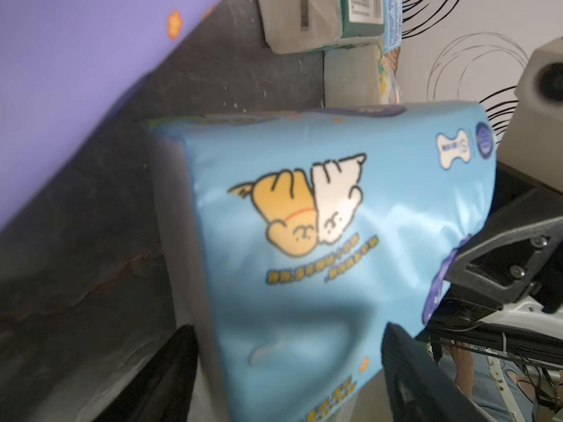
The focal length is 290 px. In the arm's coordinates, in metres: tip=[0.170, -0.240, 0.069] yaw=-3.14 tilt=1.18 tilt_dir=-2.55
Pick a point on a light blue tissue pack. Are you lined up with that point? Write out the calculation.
Light blue tissue pack: at (319, 210)
Where the gripper would land if lowered vertically: (292, 334)
Error right in the image: about -0.013 m, after correcting for the viewing angle (in raw pixels, the point is right of the landing spot)
Error up in the image: about 0.039 m
Image right, in the arm's axes = (cos(yaw), sin(yaw)) = (cos(-3.14), sin(-3.14)) = (-1.000, -0.002)
Image up, in the arm's axes = (-sin(yaw), cos(yaw)) = (0.002, -1.000)
Move = error right * image right + error up * image up = -0.013 * (-1.000, -0.002) + 0.039 * (0.002, -1.000) = (0.013, -0.039) m
Target = tip + move = (0.170, -0.240) + (0.013, -0.039) = (0.183, -0.279) m
Length of the move = sqrt(0.013^2 + (-0.039)^2) = 0.041 m
Lined up (within 0.02 m)? 0.041 >= 0.02, so no
